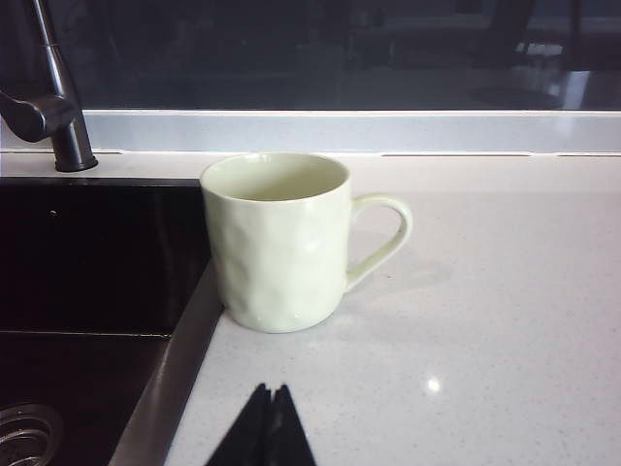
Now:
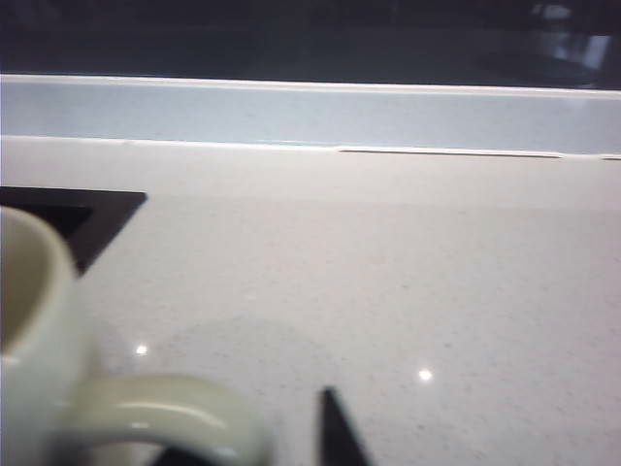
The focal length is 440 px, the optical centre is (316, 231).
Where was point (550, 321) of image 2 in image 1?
[519, 230]
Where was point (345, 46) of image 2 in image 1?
[385, 87]
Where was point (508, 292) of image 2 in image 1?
[496, 220]
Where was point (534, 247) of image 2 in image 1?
[511, 201]
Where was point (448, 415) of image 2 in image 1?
[467, 260]
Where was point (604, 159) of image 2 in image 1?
[559, 156]
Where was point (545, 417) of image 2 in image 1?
[514, 261]
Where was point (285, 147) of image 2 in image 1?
[345, 154]
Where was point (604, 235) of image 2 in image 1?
[555, 195]
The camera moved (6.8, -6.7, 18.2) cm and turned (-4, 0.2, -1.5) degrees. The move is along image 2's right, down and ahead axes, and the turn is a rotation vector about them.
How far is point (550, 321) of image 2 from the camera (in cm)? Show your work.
Same point in image 1: (519, 230)
Lens distortion: small
With the camera's turn undone = (519, 230) rotated by (4, -0.2, 1.5) degrees = (518, 205)
Disparity in y = 205 - 321 = -116 px
Pixels from centre = 205 - 231 = -26 px
Depth = (focal length * move down - pixels from centre * move ahead) / disparity = (440 * (-6.7) - (-26) * 18.2) / (-116) = (-2948 - (-473.2)) / (-116) = -2474.8 / (-116) = 21.3 cm
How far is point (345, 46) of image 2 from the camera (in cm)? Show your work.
Same point in image 1: (385, 87)
Lens distortion: small
With the camera's turn undone = (385, 87) rotated by (4, -0.2, 1.5) degrees = (389, 54)
Disparity in x = 389 - 345 = 44 px
Pixels from centre = 389 - 316 = 73 px
Depth = (focal length * move right - pixels from centre * move ahead) / disparity = (440 * 6.8 - 73 * 18.2) / 44 = (2992 - 1328.6) / 44 = 1663.4 / 44 = 37.8 cm
